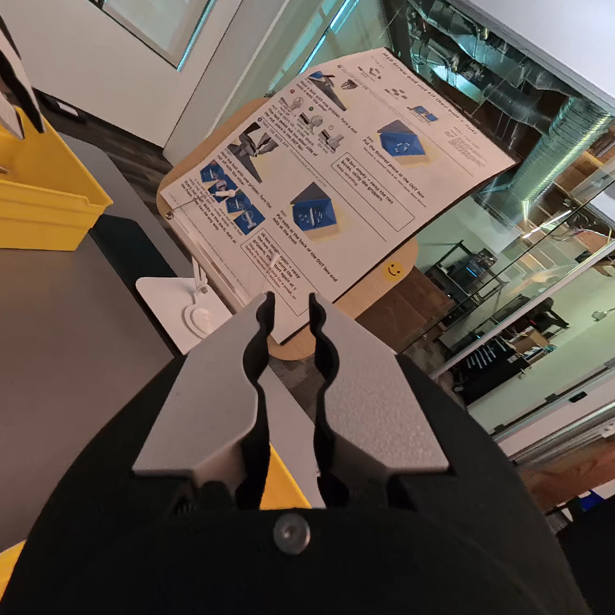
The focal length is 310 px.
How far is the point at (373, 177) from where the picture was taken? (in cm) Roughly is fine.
Roughly 40 cm from the viewpoint.

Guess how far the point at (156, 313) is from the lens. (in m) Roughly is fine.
It's roughly 0.46 m from the lens.

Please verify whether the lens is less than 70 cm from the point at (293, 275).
yes

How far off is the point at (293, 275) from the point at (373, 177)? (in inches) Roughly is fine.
Around 6 in, point to point.

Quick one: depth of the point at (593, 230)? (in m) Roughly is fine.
Roughly 3.81 m from the viewpoint.

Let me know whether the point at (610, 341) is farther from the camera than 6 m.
no

